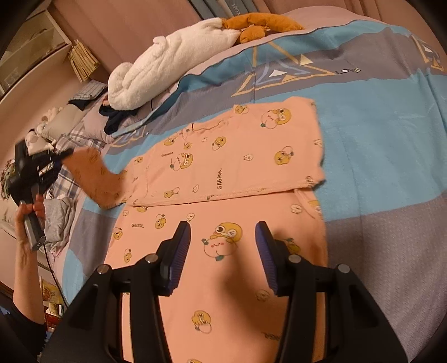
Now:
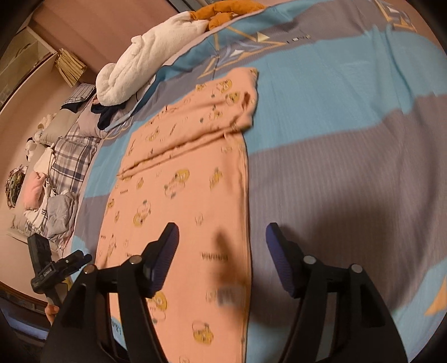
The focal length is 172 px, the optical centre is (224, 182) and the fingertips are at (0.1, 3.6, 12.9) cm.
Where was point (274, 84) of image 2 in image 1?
[339, 126]
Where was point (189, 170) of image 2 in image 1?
[242, 227]
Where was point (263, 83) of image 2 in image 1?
[325, 121]
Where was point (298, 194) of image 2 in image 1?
[381, 275]
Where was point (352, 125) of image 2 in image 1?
[422, 198]
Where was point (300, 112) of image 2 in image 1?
[376, 174]
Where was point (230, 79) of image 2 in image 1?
[288, 109]
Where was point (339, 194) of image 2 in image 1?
[410, 272]
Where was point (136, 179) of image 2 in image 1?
[155, 214]
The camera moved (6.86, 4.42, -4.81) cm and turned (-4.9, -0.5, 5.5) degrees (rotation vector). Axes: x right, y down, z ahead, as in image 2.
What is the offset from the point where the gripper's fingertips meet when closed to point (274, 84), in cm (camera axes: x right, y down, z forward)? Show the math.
In image 1: (339, 126)
Lens distortion: too large to triangulate
Estimated depth ~ 21.3 cm
Right of the camera ~ 7.3 cm
Down from the camera ~ -14.4 cm
Offset = (right, down, depth) - fingertips = (7.3, -14.4, 21.3) - (0.1, 3.6, 12.9) = (7.2, -18.0, 8.4) cm
Is that point where the fingertips would close? no
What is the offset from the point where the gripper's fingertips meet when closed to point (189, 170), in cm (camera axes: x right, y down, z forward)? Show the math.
In image 1: (242, 227)
Lens distortion: small
With the camera's turn undone = (242, 227) rotated by (4.9, 0.5, -5.5) degrees = (247, 210)
Parallax in x = 247 - 189 = 58 px
Pixels from centre = 247 - 224 = 23 px
Depth = (focal length * move right - pixels from centre * move ahead) / parallax = (172 * 6.86 - 23 * (-4.81)) / 58 = (1179.92 - (-110.63)) / 58 = 1290.55 / 58 = 22.3 cm
Right of the camera = (x - centre x) * depth / focal length = (189 - 224) * 22.3 / 172 = -4.5 cm
Down from the camera = (y - centre y) * depth / focal length = (170 - 182) * 22.3 / 172 = -1.6 cm
Offset = (right, down, depth) - fingertips = (-4.5, -1.6, 22.3) - (0.1, 3.6, 12.9) = (-4.6, -5.2, 9.4) cm
Is that point where the fingertips would close? no
